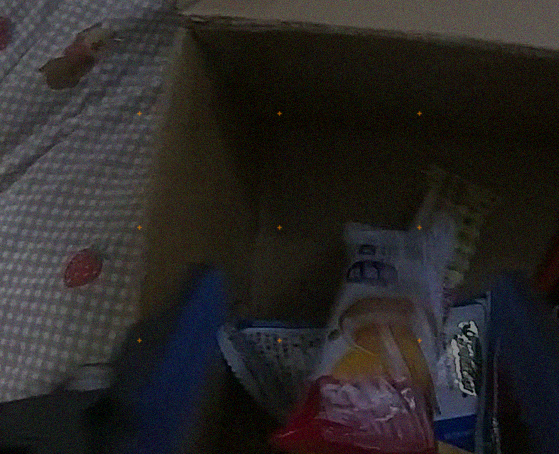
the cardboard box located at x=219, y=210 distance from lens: 18 centimeters
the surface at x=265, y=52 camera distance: 14 centimeters
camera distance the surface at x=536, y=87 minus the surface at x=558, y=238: -7 centimeters
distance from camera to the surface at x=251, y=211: 22 centimeters
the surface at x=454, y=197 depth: 21 centimeters
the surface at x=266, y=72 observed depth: 16 centimeters
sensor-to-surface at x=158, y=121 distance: 13 centimeters
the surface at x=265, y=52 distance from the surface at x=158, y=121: 4 centimeters
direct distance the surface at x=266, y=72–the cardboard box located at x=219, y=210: 5 centimeters
